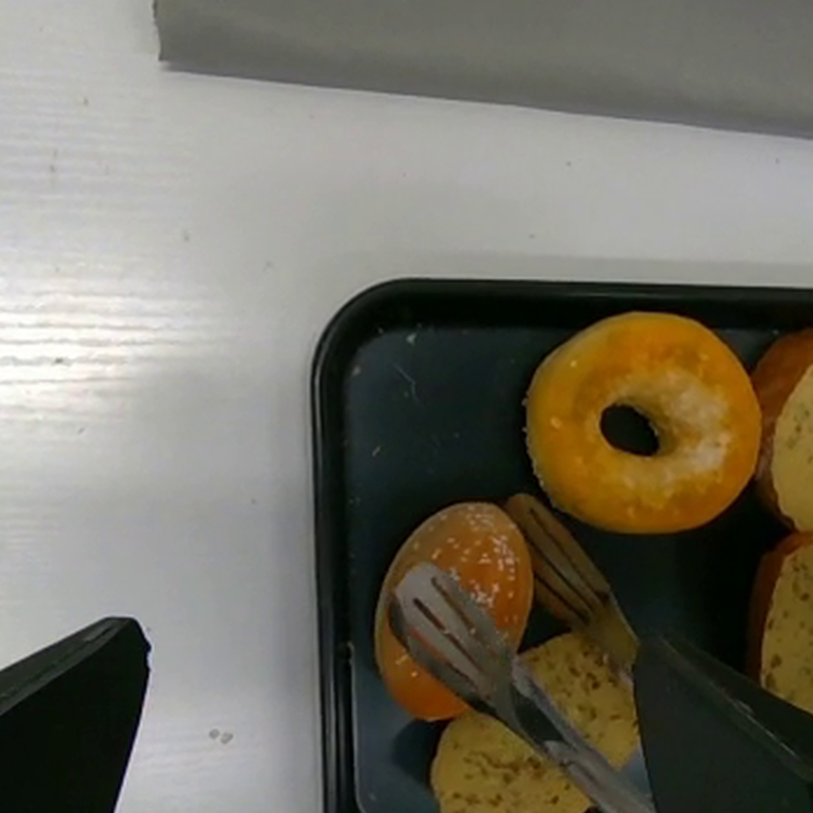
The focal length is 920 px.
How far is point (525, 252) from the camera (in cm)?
35.6
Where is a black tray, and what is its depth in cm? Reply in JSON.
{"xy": [425, 364], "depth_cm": 35.2}
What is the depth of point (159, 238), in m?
0.32
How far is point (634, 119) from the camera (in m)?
0.36
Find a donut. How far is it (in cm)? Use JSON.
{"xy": [658, 364], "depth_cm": 33.9}
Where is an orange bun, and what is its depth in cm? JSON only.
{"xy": [471, 539], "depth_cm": 33.4}
